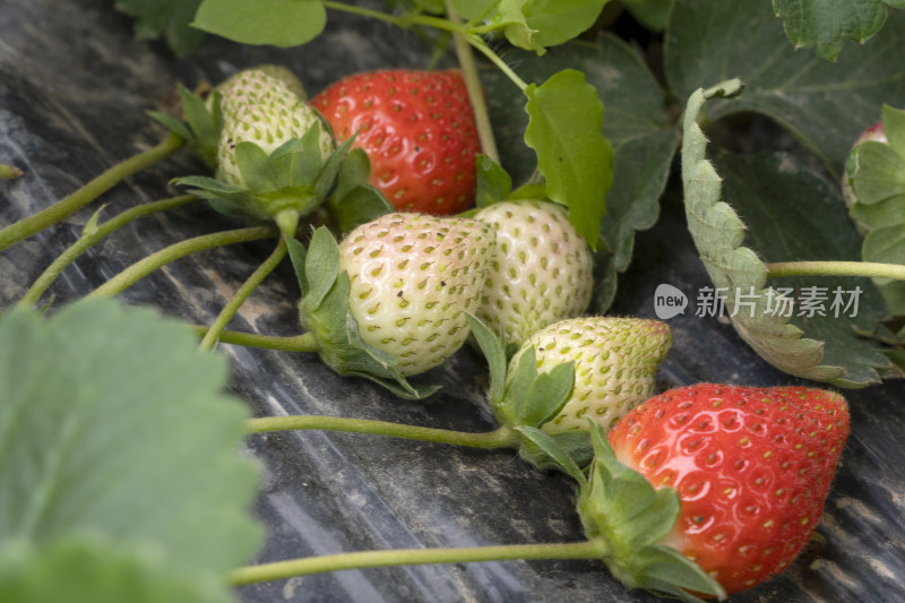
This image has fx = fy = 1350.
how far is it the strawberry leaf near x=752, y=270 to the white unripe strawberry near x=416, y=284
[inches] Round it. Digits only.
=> 2
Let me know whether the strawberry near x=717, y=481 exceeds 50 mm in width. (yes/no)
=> No.
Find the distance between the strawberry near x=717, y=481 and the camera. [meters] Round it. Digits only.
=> 0.20
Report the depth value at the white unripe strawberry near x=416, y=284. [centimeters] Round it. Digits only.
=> 23
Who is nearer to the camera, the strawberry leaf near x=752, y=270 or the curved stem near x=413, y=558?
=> curved stem
